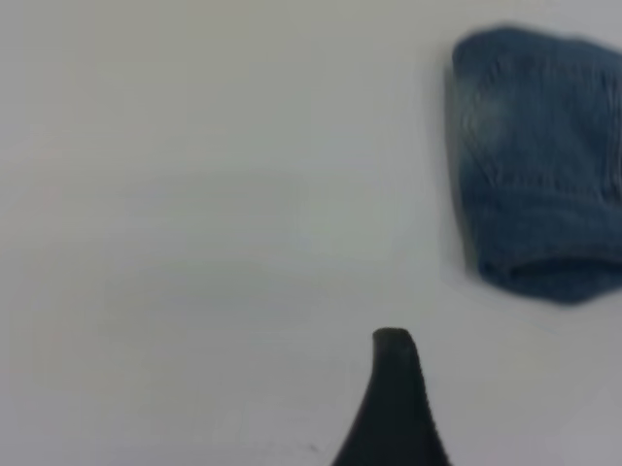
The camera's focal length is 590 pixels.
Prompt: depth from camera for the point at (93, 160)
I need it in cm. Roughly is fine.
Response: 45 cm

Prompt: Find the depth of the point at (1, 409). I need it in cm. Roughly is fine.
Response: 37 cm

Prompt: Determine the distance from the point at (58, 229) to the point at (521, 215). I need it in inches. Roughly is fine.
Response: 14 in

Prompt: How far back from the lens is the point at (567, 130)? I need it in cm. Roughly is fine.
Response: 51 cm

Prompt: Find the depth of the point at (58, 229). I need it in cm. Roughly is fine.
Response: 43 cm

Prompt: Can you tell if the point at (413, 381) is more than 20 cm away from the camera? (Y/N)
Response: N

